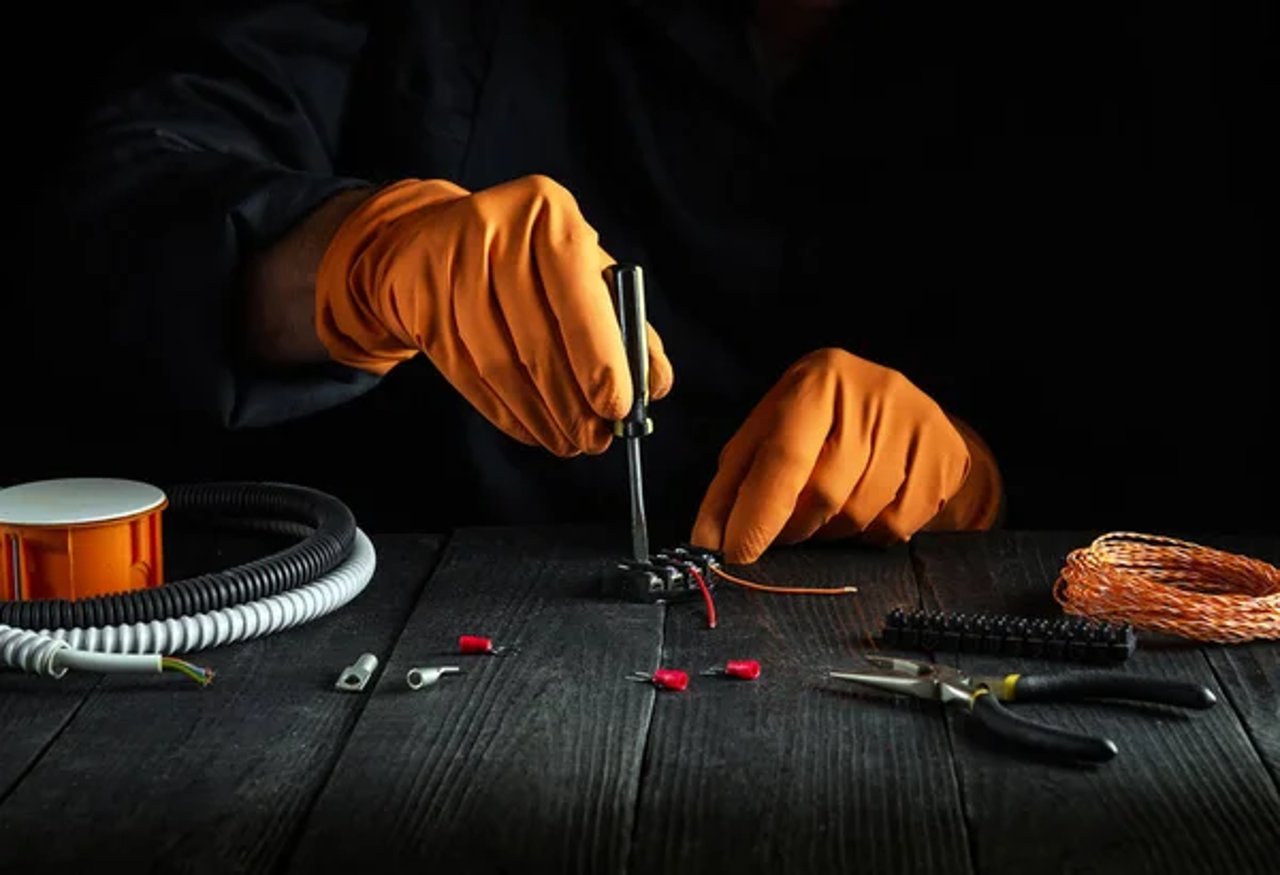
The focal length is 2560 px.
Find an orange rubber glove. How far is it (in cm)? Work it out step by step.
Pixel: (487, 306)
Opposite edges: (338, 229), (662, 395)
Size in the image = sqrt((662 - 338)**2 + (395 - 229)**2) = 364 px
True size ~ 16.4 cm
Depth = focal length * true size / size in the image = 2560 * 16.4 / 364 = 115.3 cm
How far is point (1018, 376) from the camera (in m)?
1.48
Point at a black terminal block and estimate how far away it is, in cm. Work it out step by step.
Pixel: (1010, 634)
Opposite edges: (884, 628), (1136, 643)
Size in the image = sqrt((1136 - 884)**2 + (643 - 628)**2) = 252 px
True size ~ 10.4 cm
Depth = focal length * true size / size in the image = 2560 * 10.4 / 252 = 105.7 cm
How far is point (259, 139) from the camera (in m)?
1.44
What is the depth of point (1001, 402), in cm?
148.7
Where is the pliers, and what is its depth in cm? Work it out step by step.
Pixel: (1027, 690)
Opposite edges: (830, 673), (1210, 707)
Size in the image = sqrt((1210 - 830)**2 + (707 - 673)**2) = 382 px
True size ~ 14.8 cm
Depth = focal length * true size / size in the image = 2560 * 14.8 / 382 = 99.2 cm
